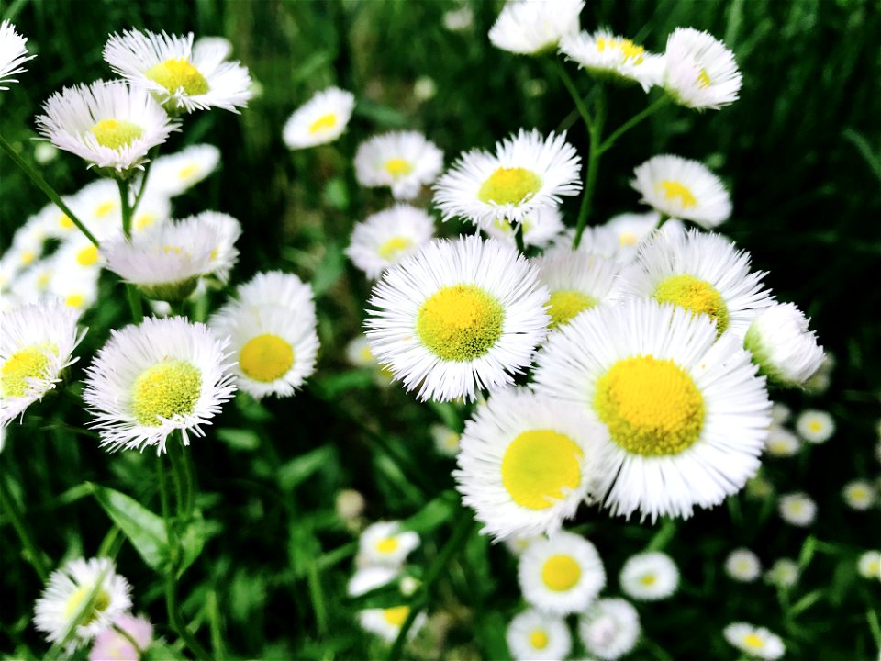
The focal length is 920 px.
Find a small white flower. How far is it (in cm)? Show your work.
Position in the image: (106, 125)
Endpoints: (39, 116), (176, 128)
Span in the image = √((176 - 39)² + (128 - 116)²) = 138 px
Actual span ≈ 1.4 cm
Distance from the camera = focal length · actual span / span in the image = 920 · 1.4 / 138 = 9.3 cm
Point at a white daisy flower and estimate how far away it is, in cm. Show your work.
Position in the image: (662, 404)
Endpoints: (577, 316), (741, 487)
Span in the image = √((741 - 577)² + (487 - 316)²) = 237 px
Actual span ≈ 2.1 cm
Distance from the camera = focal length · actual span / span in the image = 920 · 2.1 / 237 = 8.2 cm
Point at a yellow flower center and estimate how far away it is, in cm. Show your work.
Position in the image: (650, 406)
Endpoints: (599, 377), (699, 434)
Span in the image = √((699 - 599)² + (434 - 377)²) = 115 px
Actual span ≈ 1.0 cm
Distance from the camera = focal length · actual span / span in the image = 920 · 1.0 / 115 = 8.0 cm
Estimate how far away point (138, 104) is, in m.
0.10
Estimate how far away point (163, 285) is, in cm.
9.4
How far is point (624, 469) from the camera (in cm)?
8.0
